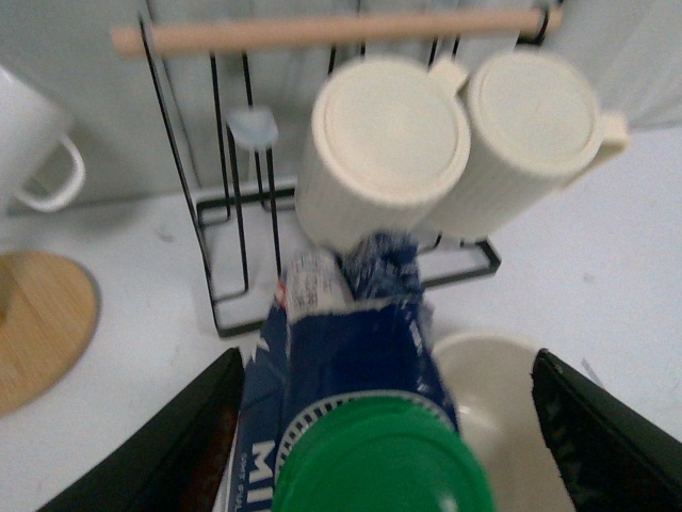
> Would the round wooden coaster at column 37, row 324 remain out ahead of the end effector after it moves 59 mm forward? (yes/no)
Yes.
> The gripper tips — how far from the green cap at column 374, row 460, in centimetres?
It measures 4.7 cm.
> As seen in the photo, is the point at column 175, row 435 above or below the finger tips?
In the photo, the point at column 175, row 435 is below the finger tips.
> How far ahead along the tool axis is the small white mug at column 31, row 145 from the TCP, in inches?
5.2 in or so.
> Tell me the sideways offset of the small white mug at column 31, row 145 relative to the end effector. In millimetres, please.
Something like 161 mm left.
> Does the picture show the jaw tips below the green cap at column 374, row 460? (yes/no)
No.
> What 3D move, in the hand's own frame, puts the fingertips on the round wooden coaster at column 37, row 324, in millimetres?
The gripper should go 205 mm left, 102 mm down and 139 mm forward.
